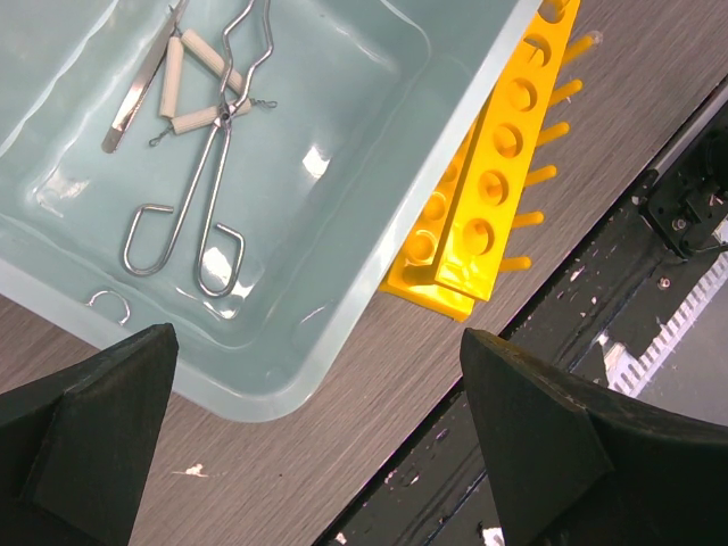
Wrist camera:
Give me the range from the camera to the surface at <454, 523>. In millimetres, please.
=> about 384 millimetres
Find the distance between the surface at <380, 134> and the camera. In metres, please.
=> about 0.359 metres
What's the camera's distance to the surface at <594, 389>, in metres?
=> about 0.097 metres
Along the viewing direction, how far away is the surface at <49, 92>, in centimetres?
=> about 26.5 centimetres
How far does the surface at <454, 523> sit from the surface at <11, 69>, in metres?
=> about 0.413 metres
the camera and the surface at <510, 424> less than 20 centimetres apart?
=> yep
